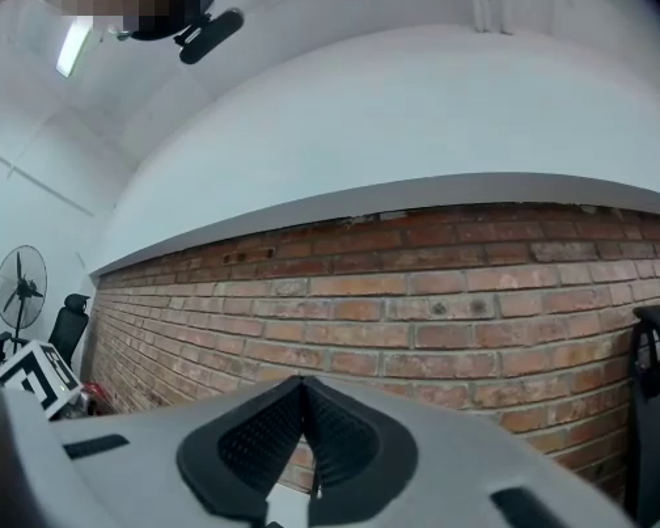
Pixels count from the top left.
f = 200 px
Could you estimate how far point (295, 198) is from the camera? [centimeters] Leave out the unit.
45.0
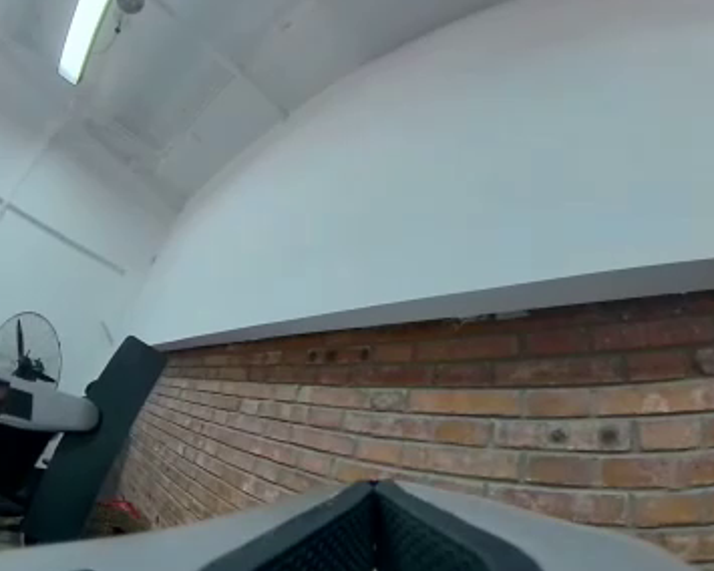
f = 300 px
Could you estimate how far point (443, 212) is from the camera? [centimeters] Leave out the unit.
64.4
